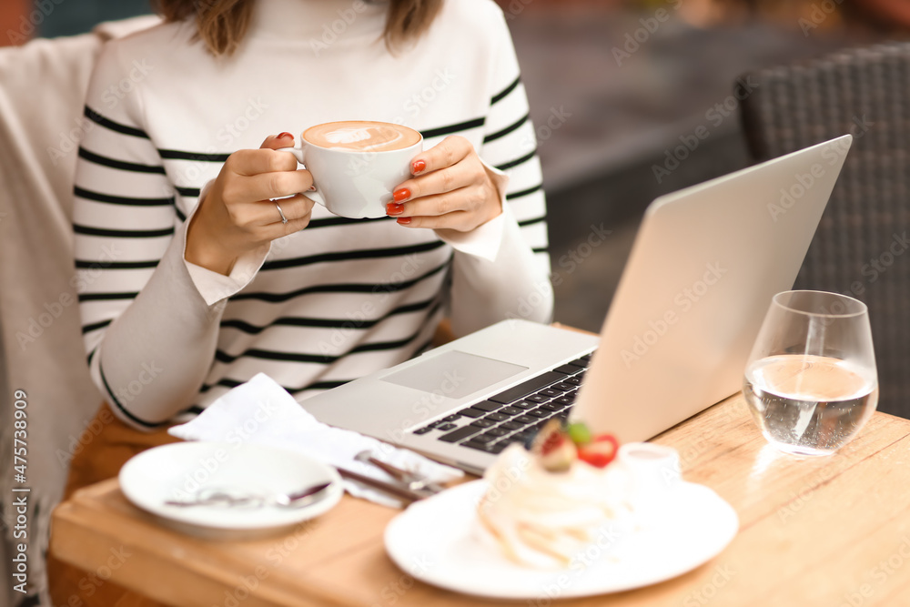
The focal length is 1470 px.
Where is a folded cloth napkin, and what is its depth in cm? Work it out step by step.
Position in the image: (302, 436)
Opposite edges: (209, 406), (458, 477)
Apparent size = √((458 − 209)² + (477 − 406)²) = 259 px
Real size ≈ 17.9 cm
Depth = focal length × real size / apparent size = 1470 × 17.9 / 259 = 101.6 cm
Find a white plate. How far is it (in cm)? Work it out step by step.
Position in the image: (590, 573)
Opposite edges: (388, 551), (734, 535)
Apparent size = √((734 − 388)² + (551 − 535)²) = 346 px
Real size ≈ 20.5 cm
Depth = focal length × real size / apparent size = 1470 × 20.5 / 346 = 87.1 cm
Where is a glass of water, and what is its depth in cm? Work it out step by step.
Position in the image: (812, 371)
Opposite edges: (804, 453), (821, 291)
Apparent size = √((821 − 804)² + (453 − 291)²) = 163 px
Real size ≈ 11.1 cm
Depth = focal length × real size / apparent size = 1470 × 11.1 / 163 = 100.1 cm
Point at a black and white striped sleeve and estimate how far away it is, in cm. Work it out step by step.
Position in the image: (133, 260)
Opposite edges: (106, 47), (157, 424)
Apparent size = √((157 − 106)² + (424 − 47)²) = 380 px
Real size ≈ 34.8 cm
Depth = focal length × real size / apparent size = 1470 × 34.8 / 380 = 134.6 cm
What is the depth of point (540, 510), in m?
0.854
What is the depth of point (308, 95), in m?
1.389
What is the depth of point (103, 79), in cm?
136.2
